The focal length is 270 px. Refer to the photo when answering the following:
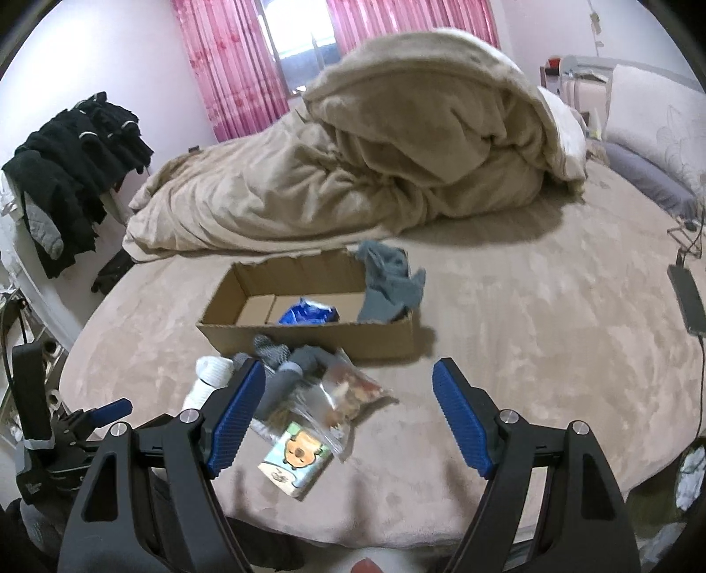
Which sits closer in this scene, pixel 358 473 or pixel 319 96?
pixel 358 473

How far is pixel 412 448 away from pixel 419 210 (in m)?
0.380

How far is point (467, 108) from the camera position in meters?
0.279

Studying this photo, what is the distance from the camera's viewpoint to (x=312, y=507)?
0.194 metres

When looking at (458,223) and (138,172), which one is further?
(138,172)

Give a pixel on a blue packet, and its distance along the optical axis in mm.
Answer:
(309, 314), 339 mm

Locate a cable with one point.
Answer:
(689, 300)

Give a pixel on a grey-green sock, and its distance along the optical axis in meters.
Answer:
(388, 282), 0.279 meters

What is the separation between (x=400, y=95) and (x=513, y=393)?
37.6 centimetres

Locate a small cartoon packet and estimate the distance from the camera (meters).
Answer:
(296, 459), 0.212 meters

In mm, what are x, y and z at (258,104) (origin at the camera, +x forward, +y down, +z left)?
(2201, -1884, 925)

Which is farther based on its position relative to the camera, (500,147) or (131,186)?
(131,186)

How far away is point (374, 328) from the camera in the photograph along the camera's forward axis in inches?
9.99

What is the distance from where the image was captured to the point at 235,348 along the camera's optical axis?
0.319 m

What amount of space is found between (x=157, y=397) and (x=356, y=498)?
31.2cm

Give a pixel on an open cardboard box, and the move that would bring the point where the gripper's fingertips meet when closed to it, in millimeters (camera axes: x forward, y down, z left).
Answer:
(309, 335), offset (142, 11, 41)

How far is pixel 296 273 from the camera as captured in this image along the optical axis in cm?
37.9

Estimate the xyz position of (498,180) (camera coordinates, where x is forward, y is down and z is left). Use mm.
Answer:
(431, -205, -284)

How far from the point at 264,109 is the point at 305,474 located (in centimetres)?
296.9

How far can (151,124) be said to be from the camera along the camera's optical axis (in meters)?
1.597

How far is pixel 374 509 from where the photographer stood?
0.182m

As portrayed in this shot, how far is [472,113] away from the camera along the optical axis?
28.4cm

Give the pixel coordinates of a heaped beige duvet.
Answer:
(397,154)
